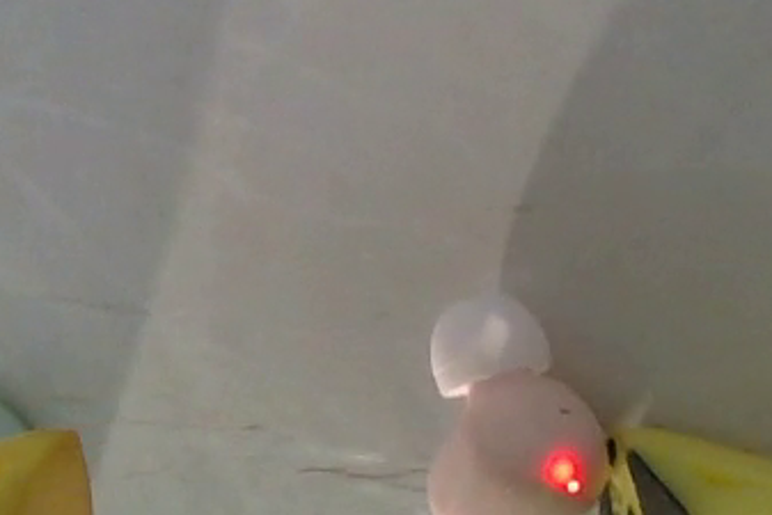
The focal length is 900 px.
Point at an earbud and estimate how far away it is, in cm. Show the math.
Pixel: (518, 472)
Edges: (452, 433), (603, 433)
Apparent size = 603 − 452 = 151 px
Actual size ≈ 1.6 cm
Depth = focal length × actual size ÷ apparent size = 900 × 1.6 ÷ 151 = 9.5 cm
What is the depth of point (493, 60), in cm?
9.6
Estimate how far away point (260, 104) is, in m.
0.12
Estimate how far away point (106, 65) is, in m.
0.13
